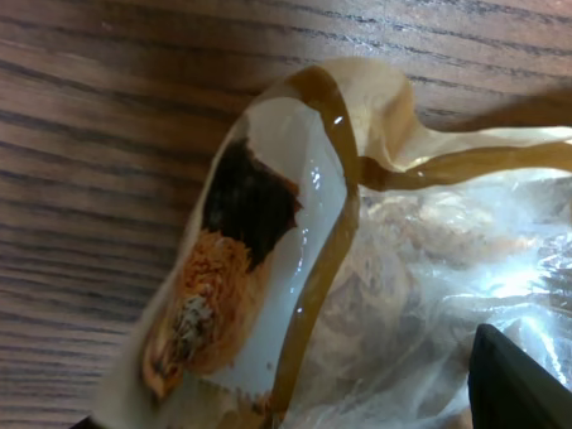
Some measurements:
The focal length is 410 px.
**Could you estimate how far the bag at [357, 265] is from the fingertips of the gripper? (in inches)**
0.8 inches

